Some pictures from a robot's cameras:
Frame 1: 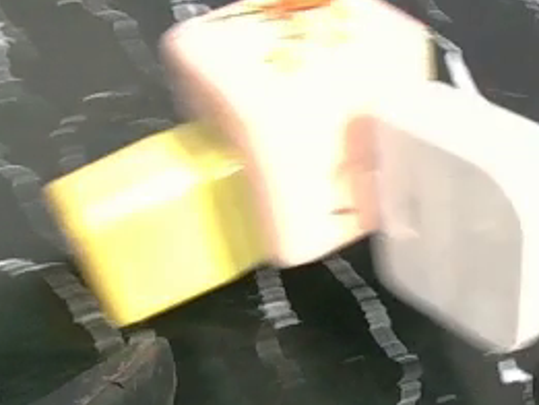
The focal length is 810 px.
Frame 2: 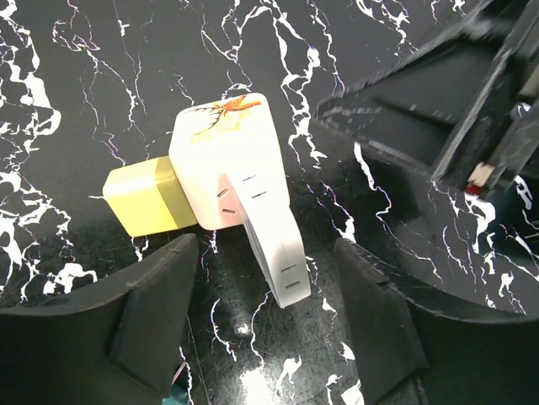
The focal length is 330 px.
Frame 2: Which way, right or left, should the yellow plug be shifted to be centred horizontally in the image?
right
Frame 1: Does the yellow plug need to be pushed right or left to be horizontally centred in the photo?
right
